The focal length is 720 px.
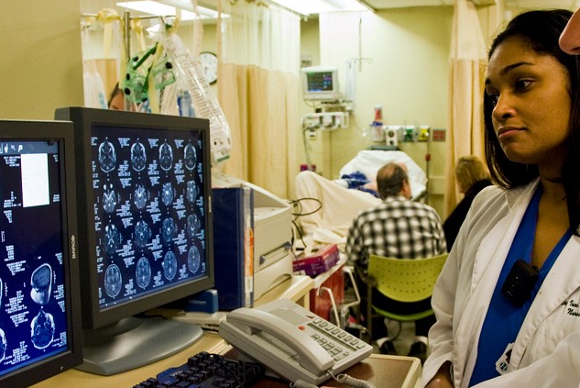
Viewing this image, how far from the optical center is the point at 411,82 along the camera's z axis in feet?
24.8

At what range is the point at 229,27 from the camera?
229 inches

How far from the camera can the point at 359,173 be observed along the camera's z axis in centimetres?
673

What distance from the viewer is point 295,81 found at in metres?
6.47

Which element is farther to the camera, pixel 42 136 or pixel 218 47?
pixel 218 47

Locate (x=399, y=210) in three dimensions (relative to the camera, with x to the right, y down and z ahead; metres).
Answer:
(0.59, 0.09, 3.84)

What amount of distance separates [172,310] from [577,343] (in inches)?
41.2

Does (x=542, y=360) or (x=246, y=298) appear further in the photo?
(x=246, y=298)

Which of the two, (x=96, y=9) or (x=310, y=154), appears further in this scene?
(x=310, y=154)

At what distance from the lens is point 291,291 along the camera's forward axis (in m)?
2.19

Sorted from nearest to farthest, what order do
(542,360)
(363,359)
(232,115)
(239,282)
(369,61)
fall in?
(542,360) < (363,359) < (239,282) < (232,115) < (369,61)

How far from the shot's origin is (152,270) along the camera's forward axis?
155 cm

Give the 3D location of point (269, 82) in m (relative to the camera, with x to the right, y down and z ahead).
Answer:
(-0.16, -0.90, 6.01)

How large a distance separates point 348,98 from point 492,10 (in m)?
1.69

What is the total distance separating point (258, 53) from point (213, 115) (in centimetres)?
374

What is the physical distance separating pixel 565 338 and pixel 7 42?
4.96 feet

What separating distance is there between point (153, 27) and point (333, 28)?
522 cm

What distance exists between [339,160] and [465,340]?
21.3 ft

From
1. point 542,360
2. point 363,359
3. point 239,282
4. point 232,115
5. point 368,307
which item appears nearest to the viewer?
point 542,360

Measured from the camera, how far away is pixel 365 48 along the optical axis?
7687mm

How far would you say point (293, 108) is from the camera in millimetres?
6362

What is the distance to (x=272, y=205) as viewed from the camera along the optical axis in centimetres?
246

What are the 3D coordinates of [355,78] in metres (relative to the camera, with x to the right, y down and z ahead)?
(0.70, -1.20, 7.71)
